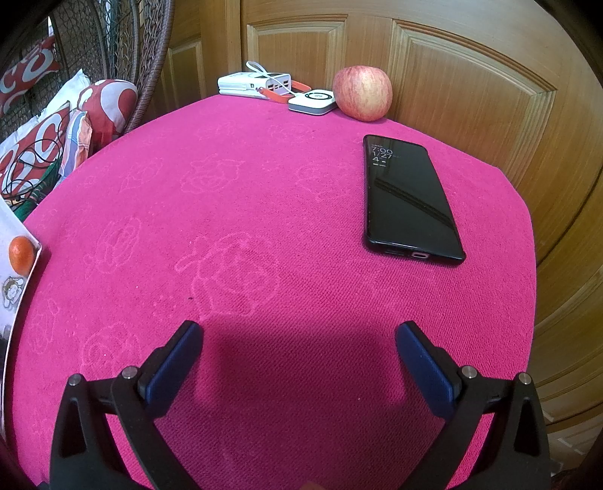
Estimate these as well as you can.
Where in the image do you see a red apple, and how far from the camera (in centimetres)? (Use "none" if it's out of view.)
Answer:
[363, 92], 22.7 cm
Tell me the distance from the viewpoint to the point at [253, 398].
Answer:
9.4 cm
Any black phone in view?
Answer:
Yes
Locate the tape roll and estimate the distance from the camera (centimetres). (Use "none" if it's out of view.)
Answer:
none
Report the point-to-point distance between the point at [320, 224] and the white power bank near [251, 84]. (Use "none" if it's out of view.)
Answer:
34.2 cm
